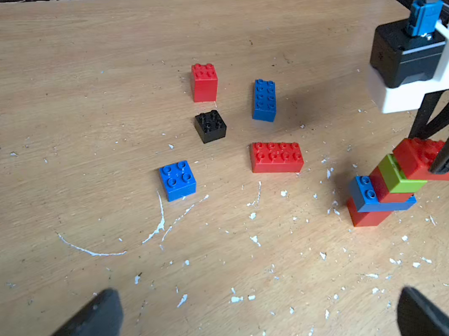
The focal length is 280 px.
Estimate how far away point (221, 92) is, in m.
0.431
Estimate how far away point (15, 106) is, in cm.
34.5
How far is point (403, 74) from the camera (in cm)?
16.9
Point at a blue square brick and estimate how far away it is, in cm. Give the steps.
Position in the image: (178, 181)
Edge pixels: (173, 164), (184, 197)
Apparent size = √((184 - 173)² + (197 - 164)²) = 35 px
Physical size ≈ 3.6 cm
Depth = focal length · physical size / apparent size = 280 · 3.6 / 35 = 28.8 cm
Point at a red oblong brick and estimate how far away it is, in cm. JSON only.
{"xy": [275, 157], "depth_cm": 35.0}
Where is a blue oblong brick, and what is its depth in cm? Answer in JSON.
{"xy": [264, 100], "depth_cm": 41.0}
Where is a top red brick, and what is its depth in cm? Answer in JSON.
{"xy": [416, 157], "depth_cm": 25.5}
